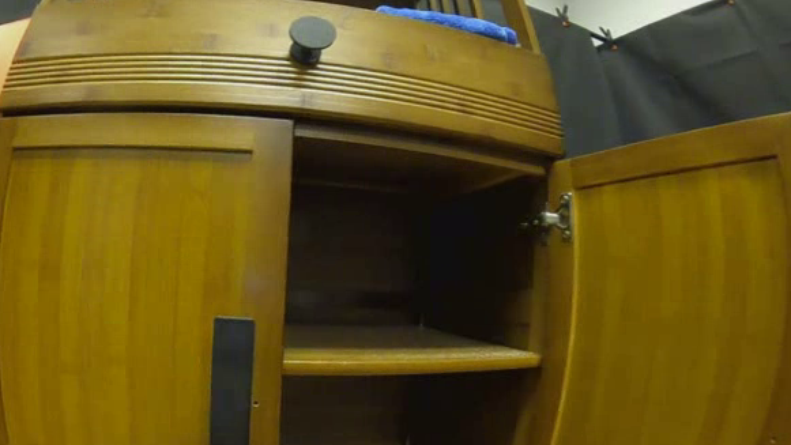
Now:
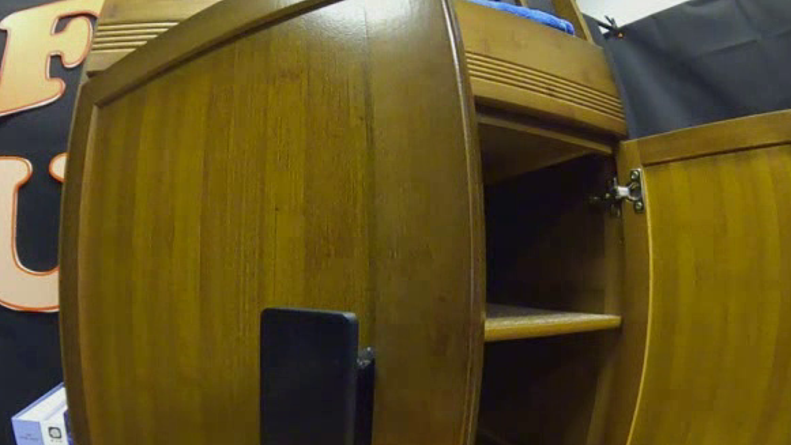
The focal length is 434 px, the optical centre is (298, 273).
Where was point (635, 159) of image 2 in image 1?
[566, 182]
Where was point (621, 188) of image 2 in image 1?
[550, 214]
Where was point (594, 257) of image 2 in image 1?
[523, 288]
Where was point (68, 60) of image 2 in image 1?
hidden
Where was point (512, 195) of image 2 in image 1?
[454, 216]
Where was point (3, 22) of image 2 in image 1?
out of view
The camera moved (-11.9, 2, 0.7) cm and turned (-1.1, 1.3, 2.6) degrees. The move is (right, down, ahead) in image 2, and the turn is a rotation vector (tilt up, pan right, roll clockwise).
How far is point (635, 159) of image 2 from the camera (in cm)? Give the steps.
In image 1: (566, 182)
Lens distortion: too large to triangulate
Depth by eye ≈ 35.6 cm
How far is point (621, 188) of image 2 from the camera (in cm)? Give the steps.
In image 1: (550, 214)
Lens distortion: too large to triangulate
Depth by eye ≈ 37.5 cm
